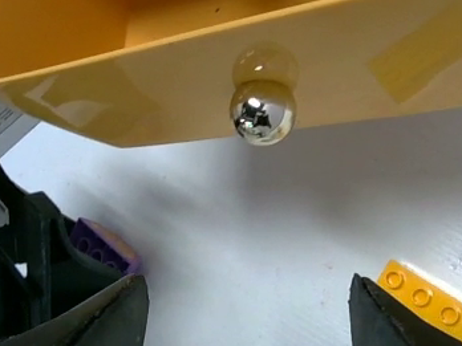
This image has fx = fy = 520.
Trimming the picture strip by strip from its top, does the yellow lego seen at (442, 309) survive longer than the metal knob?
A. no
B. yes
B. yes
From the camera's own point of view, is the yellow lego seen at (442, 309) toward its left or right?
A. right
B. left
A. right
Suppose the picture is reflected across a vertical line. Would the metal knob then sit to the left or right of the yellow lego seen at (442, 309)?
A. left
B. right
B. right
